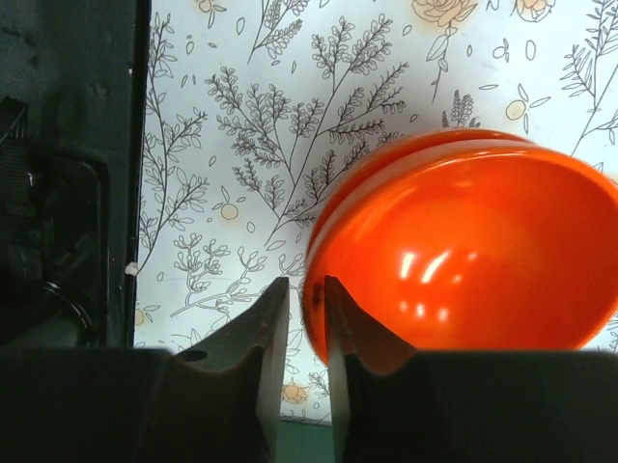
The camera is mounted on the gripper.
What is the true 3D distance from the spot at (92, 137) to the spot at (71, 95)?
1.9 cm.
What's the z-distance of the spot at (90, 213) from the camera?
19.4 cm.
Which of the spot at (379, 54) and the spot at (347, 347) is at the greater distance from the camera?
The spot at (379, 54).
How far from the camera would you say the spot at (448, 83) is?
17.2 cm.
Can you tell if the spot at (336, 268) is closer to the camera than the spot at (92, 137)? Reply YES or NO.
YES.
